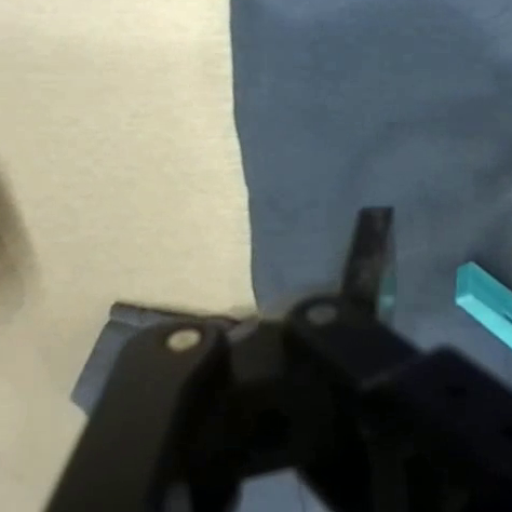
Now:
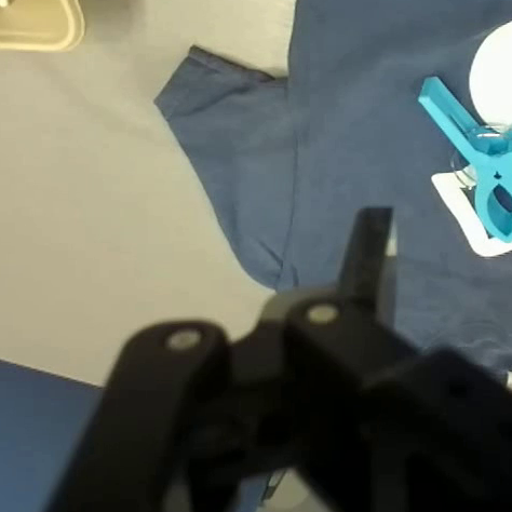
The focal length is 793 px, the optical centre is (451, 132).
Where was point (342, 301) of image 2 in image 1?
on the gripper
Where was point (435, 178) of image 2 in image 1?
hidden
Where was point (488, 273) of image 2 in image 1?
out of view
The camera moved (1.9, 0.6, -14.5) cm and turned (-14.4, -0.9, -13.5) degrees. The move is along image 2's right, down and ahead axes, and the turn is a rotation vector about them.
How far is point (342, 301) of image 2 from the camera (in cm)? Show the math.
Match in image 1: it moves with the camera, so can't triangulate
Depth ≈ 11.9 cm
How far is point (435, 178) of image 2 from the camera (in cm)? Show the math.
Match in image 1: hidden, so can't triangulate
Depth ≈ 51.5 cm
